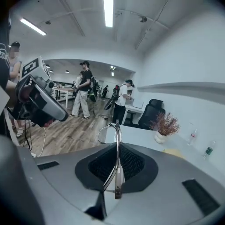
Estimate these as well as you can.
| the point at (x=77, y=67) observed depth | 12 feet |
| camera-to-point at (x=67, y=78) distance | 13 feet |
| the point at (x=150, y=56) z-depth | 5 feet |
